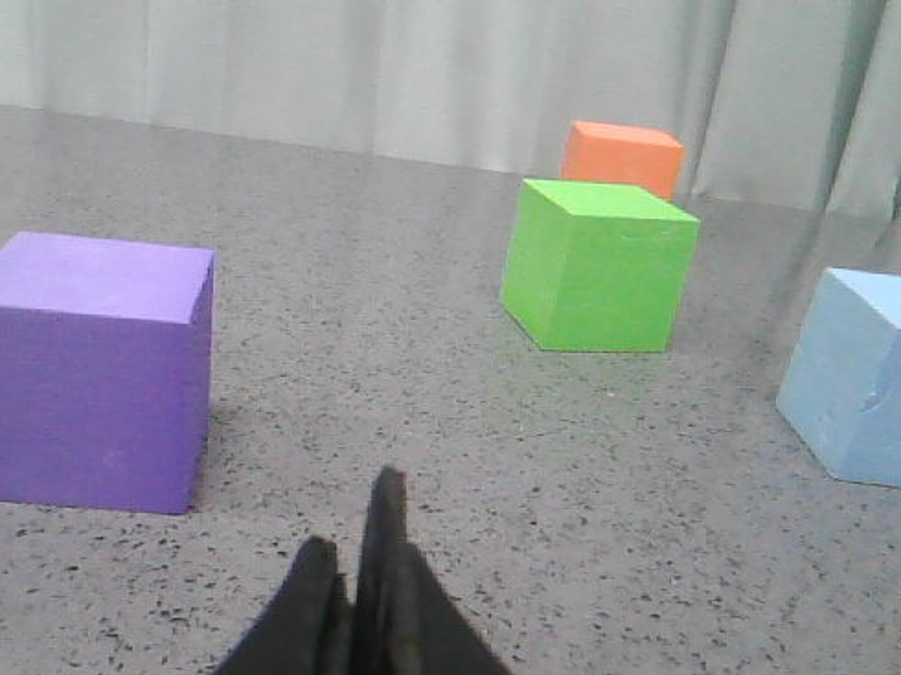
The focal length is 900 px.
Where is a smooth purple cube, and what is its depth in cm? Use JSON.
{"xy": [83, 368], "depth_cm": 23.5}
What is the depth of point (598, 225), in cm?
37.7
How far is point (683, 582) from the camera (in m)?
0.257
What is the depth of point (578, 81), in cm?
70.1
